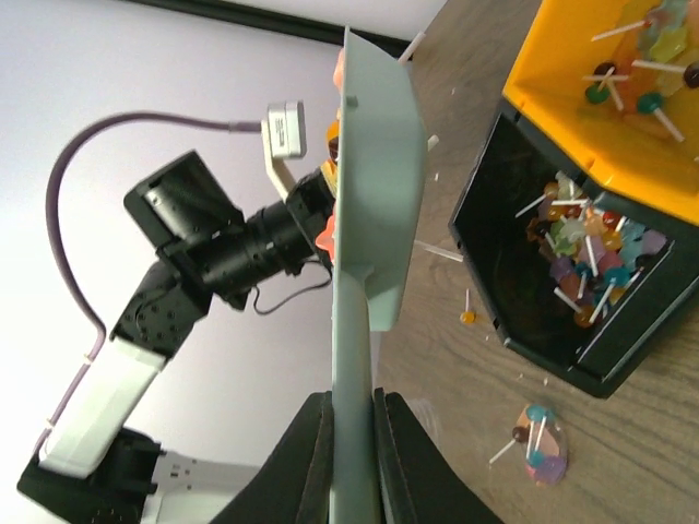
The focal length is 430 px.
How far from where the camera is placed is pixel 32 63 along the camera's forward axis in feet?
2.423

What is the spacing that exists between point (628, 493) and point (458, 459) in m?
0.234

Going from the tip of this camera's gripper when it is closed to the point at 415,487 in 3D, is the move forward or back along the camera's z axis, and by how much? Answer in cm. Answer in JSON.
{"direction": "back", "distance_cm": 3.9}

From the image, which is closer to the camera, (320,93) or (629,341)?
(629,341)

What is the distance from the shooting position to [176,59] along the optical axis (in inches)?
31.18

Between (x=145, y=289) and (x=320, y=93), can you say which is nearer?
(x=145, y=289)

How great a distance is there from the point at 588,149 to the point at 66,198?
0.818 metres

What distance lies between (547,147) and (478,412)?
0.299 meters

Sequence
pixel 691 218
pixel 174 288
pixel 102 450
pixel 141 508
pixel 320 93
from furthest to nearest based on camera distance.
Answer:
pixel 320 93 > pixel 141 508 > pixel 102 450 > pixel 174 288 > pixel 691 218

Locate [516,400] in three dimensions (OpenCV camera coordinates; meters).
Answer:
(0.156, 0.128, 0.391)

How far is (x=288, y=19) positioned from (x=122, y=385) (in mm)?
726

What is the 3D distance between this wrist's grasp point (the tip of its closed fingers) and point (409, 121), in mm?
76

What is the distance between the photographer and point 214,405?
817mm

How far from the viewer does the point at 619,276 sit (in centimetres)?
27.8

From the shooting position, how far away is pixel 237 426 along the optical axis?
0.829 meters

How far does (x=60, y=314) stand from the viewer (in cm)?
74.9

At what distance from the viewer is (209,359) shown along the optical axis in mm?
812

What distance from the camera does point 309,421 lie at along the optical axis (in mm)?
76

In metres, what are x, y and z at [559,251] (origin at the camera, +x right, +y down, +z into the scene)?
(0.169, -0.008, 0.336)

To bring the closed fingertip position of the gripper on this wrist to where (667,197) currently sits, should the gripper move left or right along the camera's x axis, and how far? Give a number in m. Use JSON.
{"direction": "right", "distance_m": 0.149}

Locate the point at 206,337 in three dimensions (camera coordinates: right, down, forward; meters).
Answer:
(-0.268, 0.145, 0.811)

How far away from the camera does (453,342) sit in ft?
1.721

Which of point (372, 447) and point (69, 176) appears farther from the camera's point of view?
point (69, 176)

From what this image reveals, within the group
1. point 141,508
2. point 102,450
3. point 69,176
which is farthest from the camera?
point 69,176

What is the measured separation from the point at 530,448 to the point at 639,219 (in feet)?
0.693

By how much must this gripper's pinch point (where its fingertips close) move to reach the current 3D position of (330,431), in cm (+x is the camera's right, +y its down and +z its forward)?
(-0.5, -0.4, -1.9)

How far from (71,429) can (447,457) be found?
405 mm
